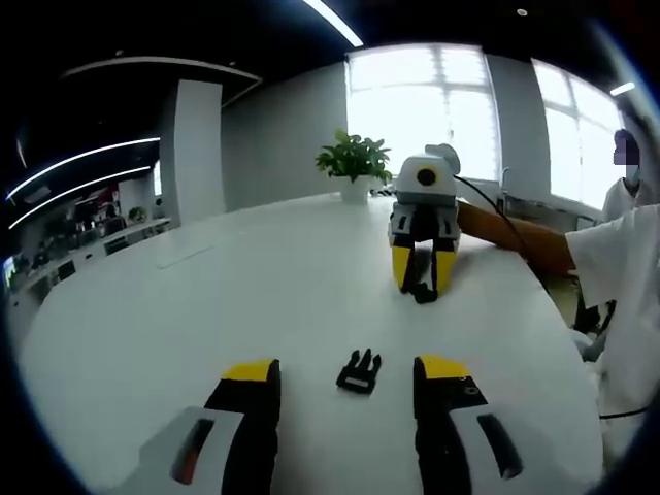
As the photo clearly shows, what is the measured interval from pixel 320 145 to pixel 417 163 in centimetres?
252.9

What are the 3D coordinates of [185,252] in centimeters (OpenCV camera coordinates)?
(-33.0, -1.4, 38.3)

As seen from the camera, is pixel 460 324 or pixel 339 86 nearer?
pixel 460 324

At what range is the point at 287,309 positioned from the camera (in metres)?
0.190

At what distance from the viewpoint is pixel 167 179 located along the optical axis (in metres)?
2.165

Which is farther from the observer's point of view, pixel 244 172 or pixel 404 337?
pixel 244 172

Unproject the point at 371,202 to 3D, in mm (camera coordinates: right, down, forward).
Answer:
(144, -252, 952)

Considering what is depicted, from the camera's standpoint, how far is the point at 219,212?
2850mm

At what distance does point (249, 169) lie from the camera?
2.837 m

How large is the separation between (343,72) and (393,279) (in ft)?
9.493

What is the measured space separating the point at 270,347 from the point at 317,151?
269.4 centimetres

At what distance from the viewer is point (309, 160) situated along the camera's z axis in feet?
8.240

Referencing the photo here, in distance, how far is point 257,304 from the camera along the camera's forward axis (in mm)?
199

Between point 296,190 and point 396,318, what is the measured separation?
2.766 metres

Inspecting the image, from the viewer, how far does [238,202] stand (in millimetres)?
3096

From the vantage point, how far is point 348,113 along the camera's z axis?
216.7 centimetres

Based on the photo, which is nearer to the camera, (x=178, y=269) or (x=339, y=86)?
(x=178, y=269)

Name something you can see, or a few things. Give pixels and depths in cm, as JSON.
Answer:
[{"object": "potted plant", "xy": [353, 162], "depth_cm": 92.9}, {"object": "socket", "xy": [423, 294], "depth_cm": 19.0}, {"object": "white table", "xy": [205, 309], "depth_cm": 18.8}]
